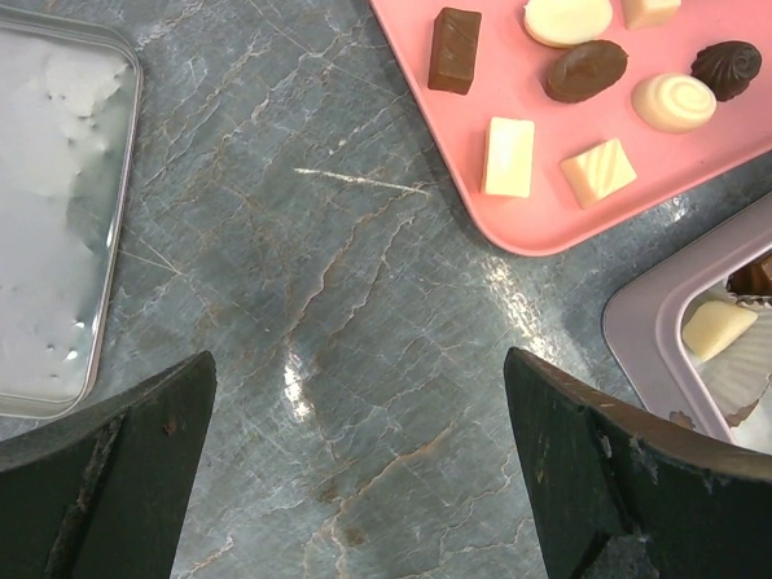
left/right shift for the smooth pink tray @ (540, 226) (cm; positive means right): +8.9
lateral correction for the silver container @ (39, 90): left
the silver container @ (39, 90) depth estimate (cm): 24.0
